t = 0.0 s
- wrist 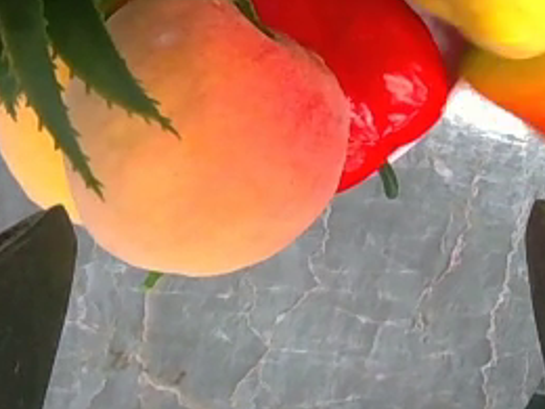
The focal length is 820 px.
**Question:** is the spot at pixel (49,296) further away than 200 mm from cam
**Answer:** No.

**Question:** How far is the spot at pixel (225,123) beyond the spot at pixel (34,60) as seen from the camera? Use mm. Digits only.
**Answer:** 32

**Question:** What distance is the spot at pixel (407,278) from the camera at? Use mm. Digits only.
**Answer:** 360

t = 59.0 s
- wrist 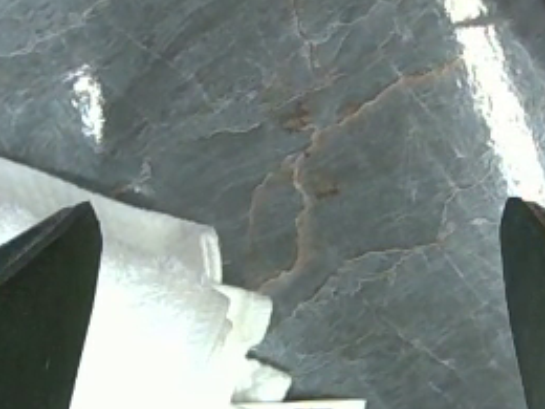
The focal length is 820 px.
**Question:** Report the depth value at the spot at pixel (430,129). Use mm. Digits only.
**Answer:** 287

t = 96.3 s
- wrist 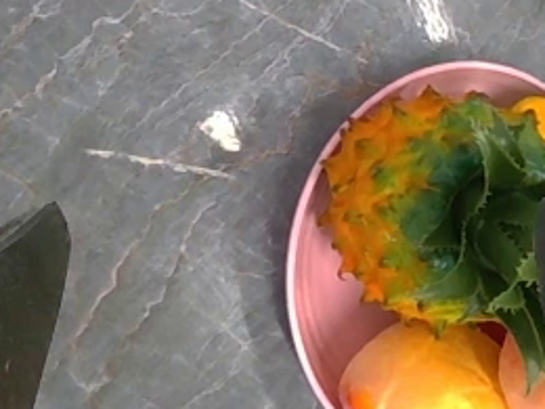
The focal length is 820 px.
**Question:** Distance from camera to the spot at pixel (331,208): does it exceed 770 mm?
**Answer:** No.

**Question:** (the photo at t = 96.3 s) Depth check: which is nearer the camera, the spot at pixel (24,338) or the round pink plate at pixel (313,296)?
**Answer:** spot at pixel (24,338)

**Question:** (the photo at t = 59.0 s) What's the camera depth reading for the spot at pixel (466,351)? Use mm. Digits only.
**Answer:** 307

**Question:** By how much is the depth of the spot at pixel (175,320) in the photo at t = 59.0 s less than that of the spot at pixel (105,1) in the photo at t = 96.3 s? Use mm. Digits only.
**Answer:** 112

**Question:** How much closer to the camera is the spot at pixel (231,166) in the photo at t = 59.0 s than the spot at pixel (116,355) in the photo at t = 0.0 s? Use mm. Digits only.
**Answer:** 101

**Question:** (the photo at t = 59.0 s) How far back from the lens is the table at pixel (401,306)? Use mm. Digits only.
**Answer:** 301

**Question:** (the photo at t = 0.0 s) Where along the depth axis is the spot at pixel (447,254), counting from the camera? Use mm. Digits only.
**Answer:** 355

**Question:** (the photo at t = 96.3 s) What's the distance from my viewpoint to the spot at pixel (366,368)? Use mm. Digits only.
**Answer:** 357

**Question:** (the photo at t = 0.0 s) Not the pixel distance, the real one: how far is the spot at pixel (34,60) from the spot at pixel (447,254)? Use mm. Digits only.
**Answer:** 241

